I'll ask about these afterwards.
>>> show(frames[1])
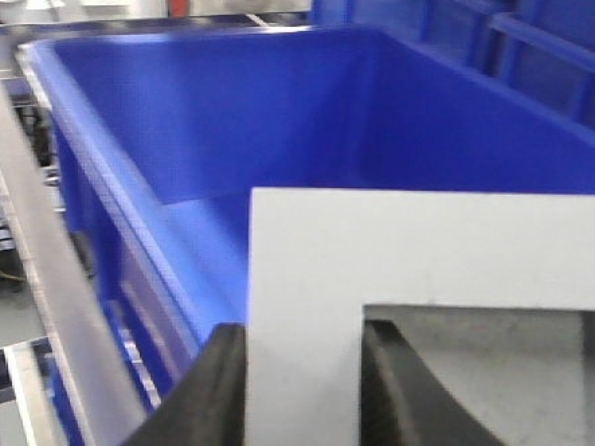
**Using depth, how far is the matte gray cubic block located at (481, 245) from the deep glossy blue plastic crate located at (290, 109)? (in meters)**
0.57

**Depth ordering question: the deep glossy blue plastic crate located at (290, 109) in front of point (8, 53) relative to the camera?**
Yes.

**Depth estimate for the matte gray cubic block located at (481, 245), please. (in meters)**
0.11

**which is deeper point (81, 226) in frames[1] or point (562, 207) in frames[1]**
point (81, 226) in frames[1]

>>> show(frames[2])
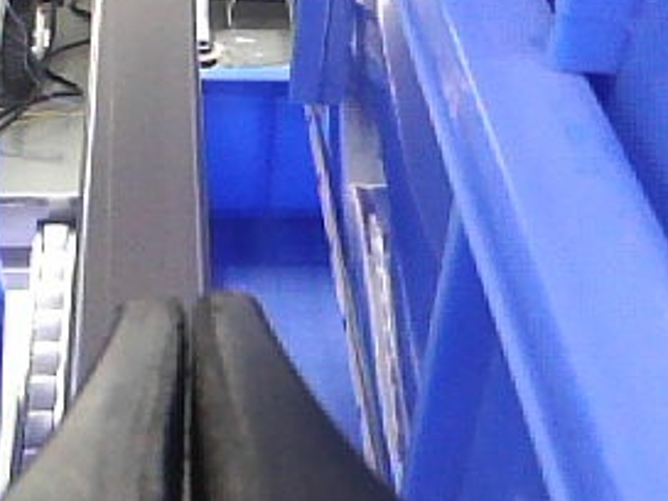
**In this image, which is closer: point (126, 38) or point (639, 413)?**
point (639, 413)

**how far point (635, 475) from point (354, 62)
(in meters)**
0.30

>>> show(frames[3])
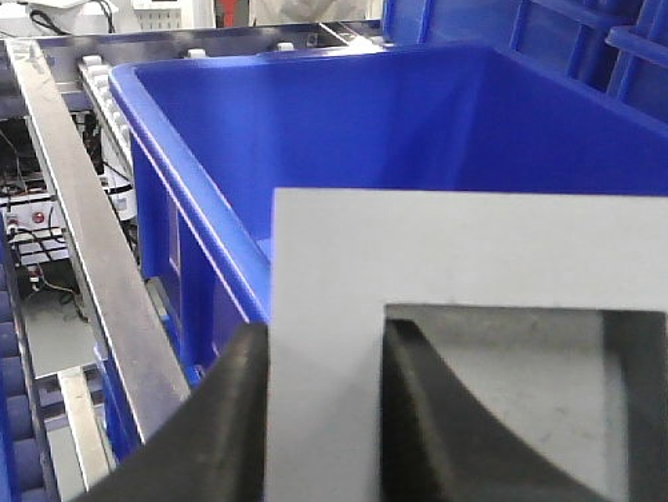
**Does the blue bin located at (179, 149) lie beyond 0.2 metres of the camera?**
Yes.

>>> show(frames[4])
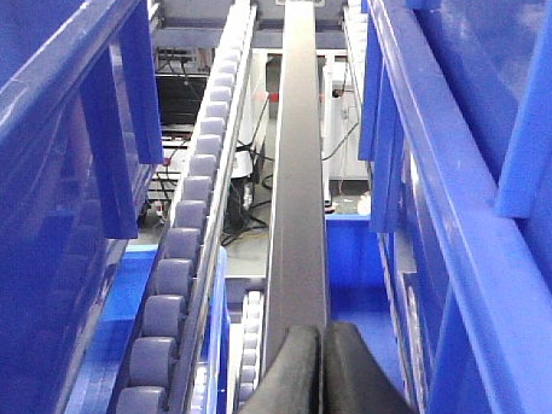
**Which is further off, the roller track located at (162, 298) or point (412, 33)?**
roller track located at (162, 298)

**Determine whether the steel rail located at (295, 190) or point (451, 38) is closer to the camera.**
point (451, 38)

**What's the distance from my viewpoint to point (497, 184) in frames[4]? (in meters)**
0.20

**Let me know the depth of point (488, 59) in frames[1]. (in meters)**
0.80

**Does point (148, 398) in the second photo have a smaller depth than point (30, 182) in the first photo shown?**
Yes.

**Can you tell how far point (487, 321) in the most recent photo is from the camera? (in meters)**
0.13

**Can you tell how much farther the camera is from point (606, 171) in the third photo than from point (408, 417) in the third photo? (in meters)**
0.41

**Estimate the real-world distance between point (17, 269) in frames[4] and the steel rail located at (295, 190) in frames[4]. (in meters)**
0.24

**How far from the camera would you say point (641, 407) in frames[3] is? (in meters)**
0.13

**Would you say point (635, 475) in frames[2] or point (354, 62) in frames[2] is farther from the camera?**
point (354, 62) in frames[2]

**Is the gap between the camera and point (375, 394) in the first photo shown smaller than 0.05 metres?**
No.

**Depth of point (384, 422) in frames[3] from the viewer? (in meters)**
0.11

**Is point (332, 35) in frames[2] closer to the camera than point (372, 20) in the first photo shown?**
Yes.

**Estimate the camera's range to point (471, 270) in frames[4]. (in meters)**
0.15

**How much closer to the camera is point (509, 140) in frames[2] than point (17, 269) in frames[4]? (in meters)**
0.10

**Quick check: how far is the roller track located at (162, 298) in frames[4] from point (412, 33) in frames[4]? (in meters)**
0.22

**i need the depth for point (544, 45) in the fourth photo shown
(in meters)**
0.14

